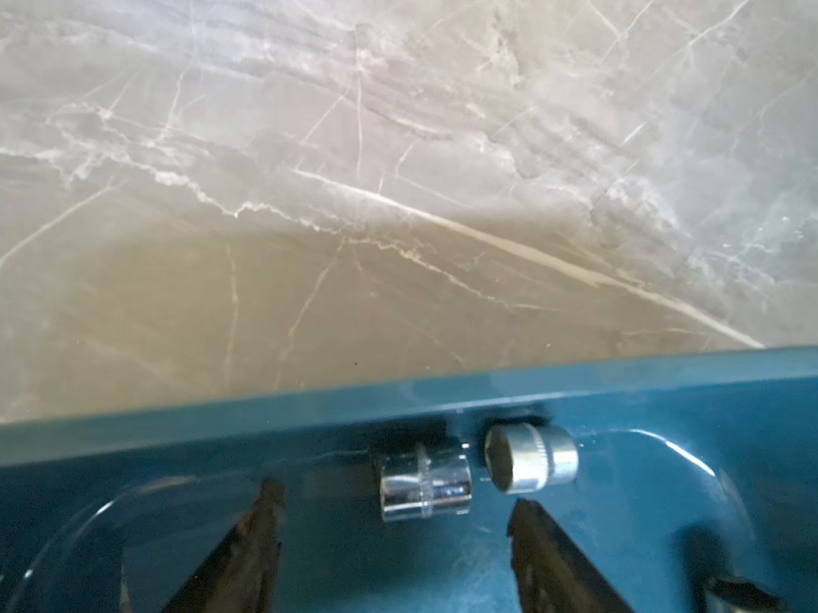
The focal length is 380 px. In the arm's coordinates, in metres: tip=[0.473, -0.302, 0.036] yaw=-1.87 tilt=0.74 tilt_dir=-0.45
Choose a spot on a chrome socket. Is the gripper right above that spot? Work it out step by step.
Chrome socket: at (423, 488)
Going straight down, the gripper lands at: (386, 515)
Gap right in the picture ≈ 0.010 m
Gap up in the picture ≈ 0.006 m
Picture right, in the arm's axes = (cos(yaw), sin(yaw)) = (cos(-1.87), sin(-1.87)) = (-0.295, -0.956)
Picture up, in the arm's axes = (-sin(yaw), cos(yaw)) = (0.956, -0.295)
Move = gap right * picture right + gap up * picture up = 0.010 * (-0.295, -0.956) + 0.006 * (0.956, -0.295) = (0.003, -0.011) m
Goal = tip + move = (0.473, -0.302) + (0.003, -0.011) = (0.476, -0.313) m
Distance to move = sqrt(0.003^2 + (-0.011)^2) = 0.011 m
Lined up (within 0.02 m)? 0.011 < 0.02, so yes
